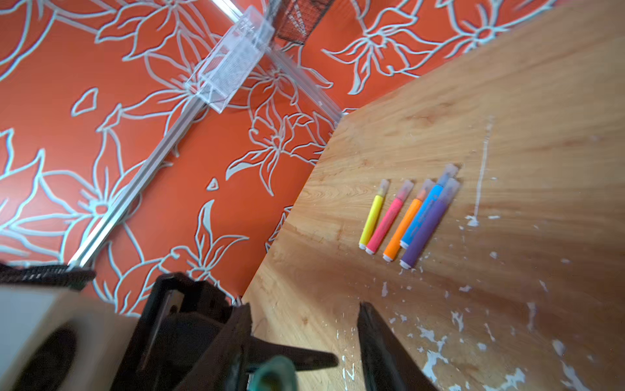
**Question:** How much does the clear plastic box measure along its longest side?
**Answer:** 284 millimeters.

